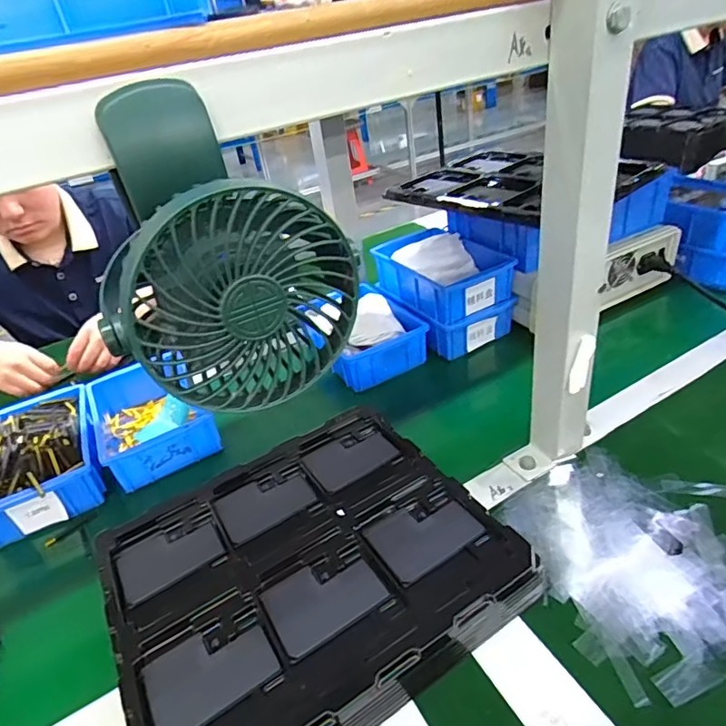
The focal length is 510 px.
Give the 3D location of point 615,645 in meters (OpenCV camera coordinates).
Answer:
(0.200, 0.224, 0.407)

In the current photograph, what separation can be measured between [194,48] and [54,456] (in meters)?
0.502

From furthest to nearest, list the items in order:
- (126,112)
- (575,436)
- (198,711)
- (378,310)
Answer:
1. (378,310)
2. (575,436)
3. (198,711)
4. (126,112)

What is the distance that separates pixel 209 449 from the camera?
64.7 centimetres

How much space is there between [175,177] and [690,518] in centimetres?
53.6

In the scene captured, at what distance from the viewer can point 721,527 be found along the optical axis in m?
0.488

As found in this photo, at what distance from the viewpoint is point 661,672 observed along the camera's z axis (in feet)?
1.267

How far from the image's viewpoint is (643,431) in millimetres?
617

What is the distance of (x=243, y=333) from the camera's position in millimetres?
241

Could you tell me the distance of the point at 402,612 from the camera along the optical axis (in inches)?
15.86

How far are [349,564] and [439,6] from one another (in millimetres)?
427

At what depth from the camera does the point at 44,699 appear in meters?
0.565

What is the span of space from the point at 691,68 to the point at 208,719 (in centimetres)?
271.5

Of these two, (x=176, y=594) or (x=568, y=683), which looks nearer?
(x=568, y=683)

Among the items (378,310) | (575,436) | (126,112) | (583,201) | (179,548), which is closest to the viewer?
(126,112)

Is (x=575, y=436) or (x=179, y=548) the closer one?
(x=179, y=548)

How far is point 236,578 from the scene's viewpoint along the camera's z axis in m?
0.448

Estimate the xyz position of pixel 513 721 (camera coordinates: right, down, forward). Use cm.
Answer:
(10.9, 26.0, 37.2)

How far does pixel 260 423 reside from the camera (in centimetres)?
72.7

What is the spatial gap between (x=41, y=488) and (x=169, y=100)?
0.466 metres

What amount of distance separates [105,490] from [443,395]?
0.488m

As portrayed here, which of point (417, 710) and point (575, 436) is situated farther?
point (575, 436)

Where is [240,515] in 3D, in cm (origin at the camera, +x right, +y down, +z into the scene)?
(-12.1, 15.2, 51.1)
